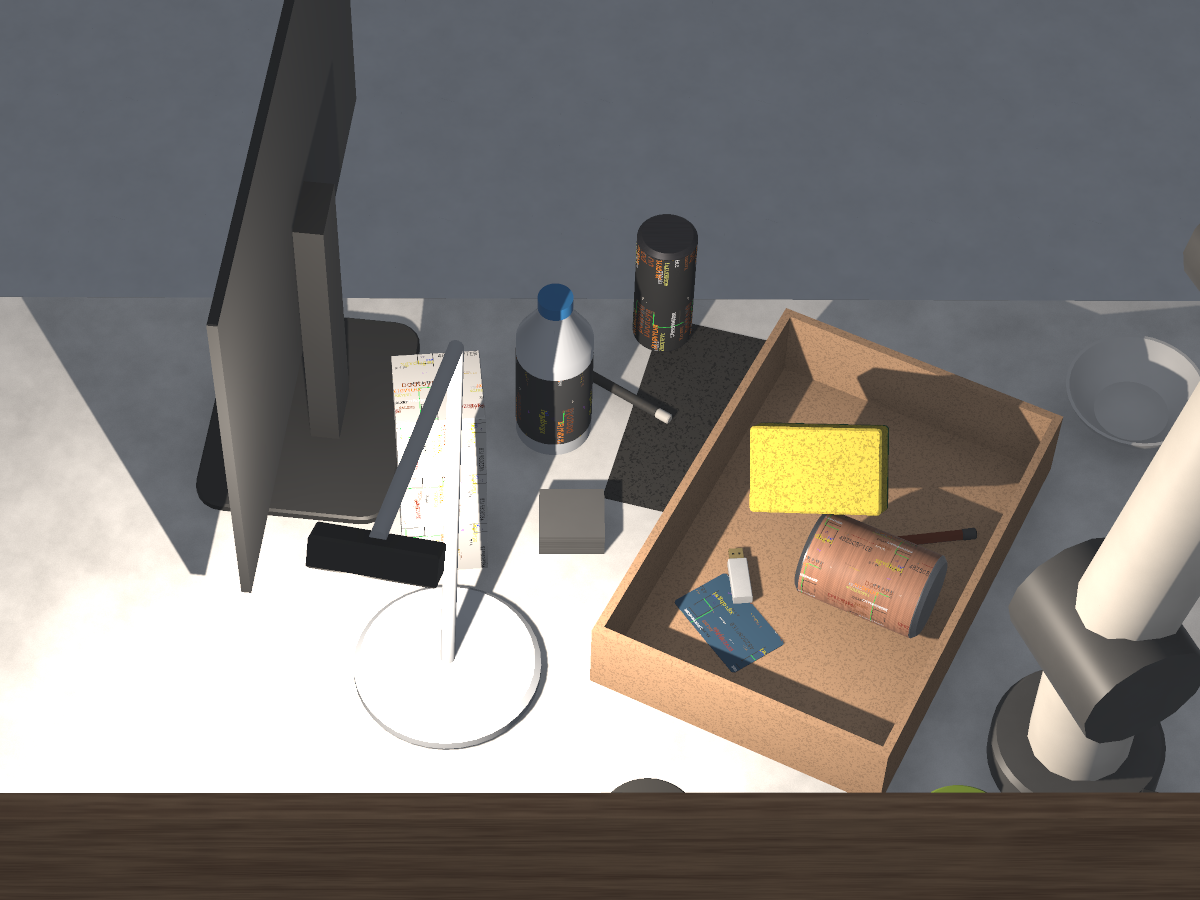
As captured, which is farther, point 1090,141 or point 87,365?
point 1090,141

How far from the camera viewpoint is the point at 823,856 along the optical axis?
2.039m

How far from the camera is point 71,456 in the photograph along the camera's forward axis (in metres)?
2.589

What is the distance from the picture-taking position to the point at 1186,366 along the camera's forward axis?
2.638 m

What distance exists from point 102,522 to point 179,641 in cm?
14.2

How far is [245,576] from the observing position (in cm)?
234.2

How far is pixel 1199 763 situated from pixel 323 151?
2.909 ft

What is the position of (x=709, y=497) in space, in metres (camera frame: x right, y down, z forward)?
(0.095, 0.041, 2.573)

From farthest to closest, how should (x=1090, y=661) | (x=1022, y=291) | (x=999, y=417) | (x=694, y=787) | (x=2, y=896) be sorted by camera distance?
1. (x=1022, y=291)
2. (x=999, y=417)
3. (x=694, y=787)
4. (x=1090, y=661)
5. (x=2, y=896)

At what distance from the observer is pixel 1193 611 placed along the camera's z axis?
2.518 metres

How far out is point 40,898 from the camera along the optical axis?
6.796 feet

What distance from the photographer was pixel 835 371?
263.1 centimetres

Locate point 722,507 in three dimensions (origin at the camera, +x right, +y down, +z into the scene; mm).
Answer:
(106, 50, 2567)

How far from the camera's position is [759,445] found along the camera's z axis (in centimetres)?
246.7

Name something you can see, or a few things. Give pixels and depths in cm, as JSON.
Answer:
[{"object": "can", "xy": [870, 574], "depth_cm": 244.7}, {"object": "bowl", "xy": [1131, 388], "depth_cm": 265.5}]

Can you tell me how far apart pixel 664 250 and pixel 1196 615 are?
54.8cm

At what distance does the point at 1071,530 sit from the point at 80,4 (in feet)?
6.302

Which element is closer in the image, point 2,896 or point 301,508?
point 2,896
